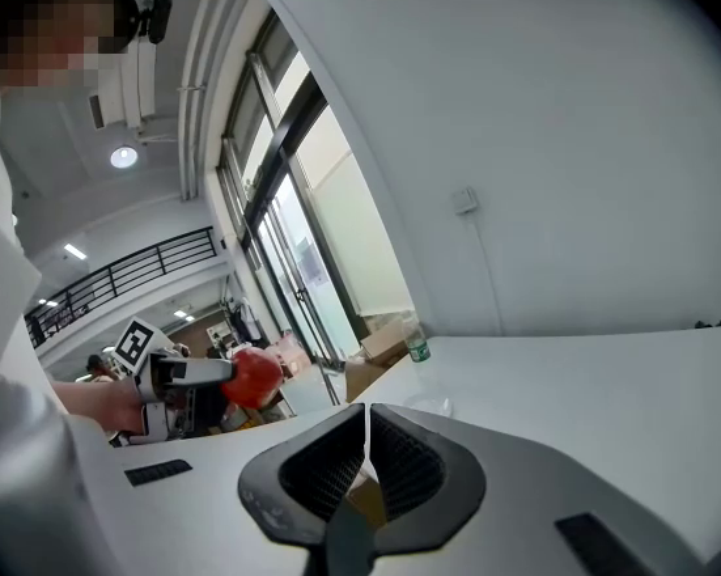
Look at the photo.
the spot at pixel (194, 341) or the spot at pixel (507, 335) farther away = the spot at pixel (194, 341)
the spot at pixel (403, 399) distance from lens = 0.5 m
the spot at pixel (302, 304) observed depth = 2.6 m
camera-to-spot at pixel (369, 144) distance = 0.8 m
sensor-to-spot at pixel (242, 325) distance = 3.3 m
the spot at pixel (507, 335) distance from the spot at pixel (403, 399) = 0.5 m
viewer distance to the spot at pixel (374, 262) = 1.4 m
